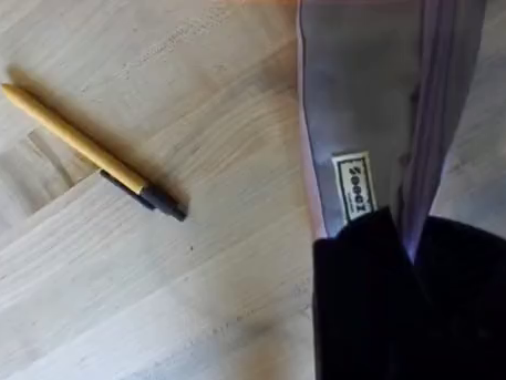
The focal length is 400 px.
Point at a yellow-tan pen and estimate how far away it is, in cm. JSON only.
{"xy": [90, 152], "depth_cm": 26.6}
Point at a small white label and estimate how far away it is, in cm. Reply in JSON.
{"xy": [354, 185], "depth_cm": 22.3}
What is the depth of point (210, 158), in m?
0.270
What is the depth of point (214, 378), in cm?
29.7
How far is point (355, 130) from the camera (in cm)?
22.0
